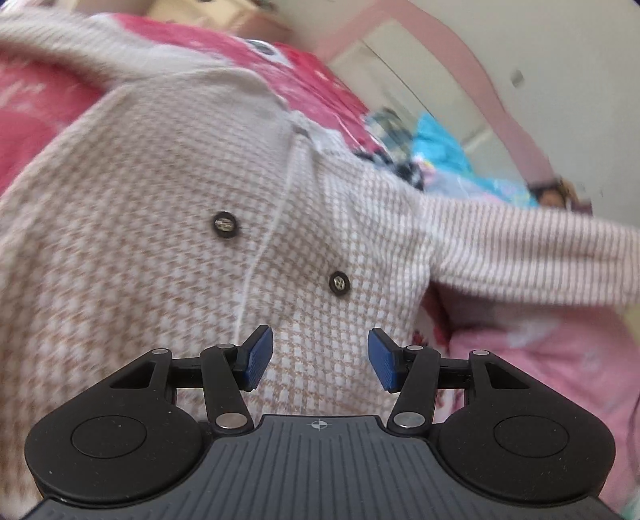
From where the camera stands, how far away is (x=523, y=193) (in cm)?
65.6

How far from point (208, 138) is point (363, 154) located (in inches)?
15.10

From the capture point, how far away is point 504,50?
873 millimetres

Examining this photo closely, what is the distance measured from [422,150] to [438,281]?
1.495ft

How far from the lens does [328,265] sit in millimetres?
306

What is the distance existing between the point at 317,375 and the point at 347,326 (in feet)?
0.238

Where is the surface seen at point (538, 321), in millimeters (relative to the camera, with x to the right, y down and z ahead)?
(329, 92, 355)

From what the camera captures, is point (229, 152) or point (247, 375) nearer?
point (247, 375)

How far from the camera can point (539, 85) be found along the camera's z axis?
35.13 inches

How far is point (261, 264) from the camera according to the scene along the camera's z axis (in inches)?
9.81

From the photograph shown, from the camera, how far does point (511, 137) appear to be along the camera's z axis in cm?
101.5

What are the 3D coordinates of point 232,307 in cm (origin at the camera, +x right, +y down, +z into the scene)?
(-6.5, 3.5, 21.2)

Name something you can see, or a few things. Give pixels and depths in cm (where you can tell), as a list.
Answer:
- sleeve [532, 256]
- cardigan [167, 256]: 19.3 cm

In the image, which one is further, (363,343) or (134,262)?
(363,343)

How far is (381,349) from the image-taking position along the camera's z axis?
0.110 meters

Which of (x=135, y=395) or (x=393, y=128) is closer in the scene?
(x=135, y=395)

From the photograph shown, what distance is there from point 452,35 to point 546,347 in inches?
48.05

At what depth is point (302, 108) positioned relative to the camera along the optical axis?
1.959ft
